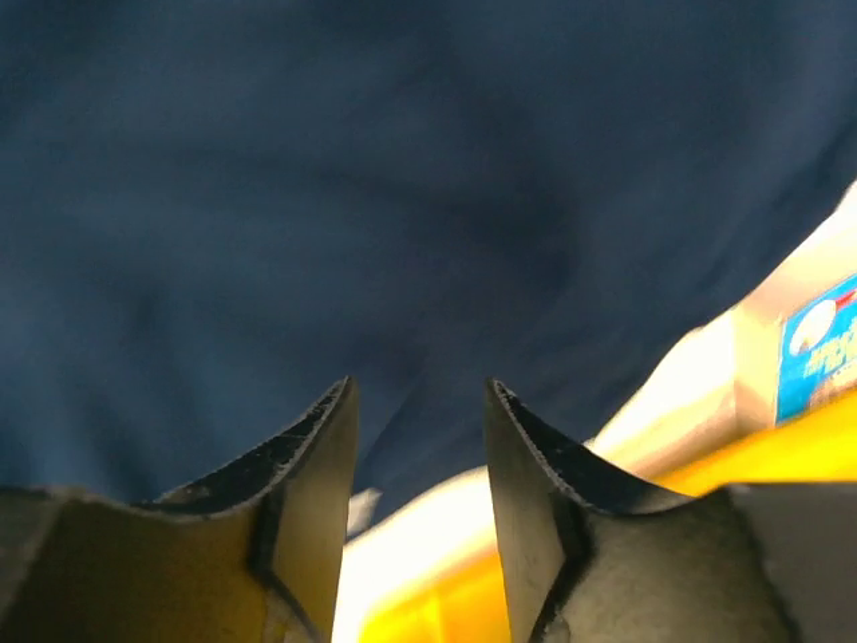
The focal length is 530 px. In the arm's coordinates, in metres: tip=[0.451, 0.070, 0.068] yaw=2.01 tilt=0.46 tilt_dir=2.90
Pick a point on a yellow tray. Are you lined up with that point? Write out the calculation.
Yellow tray: pixel (459, 608)
Where the gripper would land: (378, 313)
Offset right in the picture ≈ 0.024 m
Offset up in the picture ≈ -0.148 m
Picture right, in the arm's axes = (cos(yaw), sin(yaw)) = (cos(2.01), sin(2.01)) = (-0.425, 0.905)
Picture up, in the arm's axes = (-sin(yaw), cos(yaw)) = (-0.905, -0.425)
Move = offset right × picture right + offset up × picture up = 0.024 × (-0.425, 0.905) + (-0.148) × (-0.905, -0.425) = (0.124, 0.085) m
Target = tip + move = (0.451, 0.070) + (0.124, 0.085) = (0.575, 0.155) m
Length of the move = √(0.124² + 0.085²) = 0.150 m
Lined up (within 0.02 m)? 0.150 ≥ 0.02, so no
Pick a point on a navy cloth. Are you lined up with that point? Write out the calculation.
Navy cloth: pixel (265, 200)
Where the gripper would land: (378, 313)
Offset right in the picture ≈ -0.033 m
Offset up in the picture ≈ 0.045 m
Picture right, in the arm's axes = (cos(yaw), sin(yaw)) = (cos(2.01), sin(2.01)) = (-0.425, 0.905)
Picture up, in the arm's axes = (-sin(yaw), cos(yaw)) = (-0.905, -0.425)
Move = offset right × picture right + offset up × picture up = -0.033 × (-0.425, 0.905) + 0.045 × (-0.905, -0.425) = (-0.027, -0.049) m
Target = tip + move = (0.451, 0.070) + (-0.027, -0.049) = (0.424, 0.021) m
Length of the move = √((-0.027)² + (-0.049)²) = 0.056 m
Lined up (within 0.02 m)? 0.056 ≥ 0.02, so no
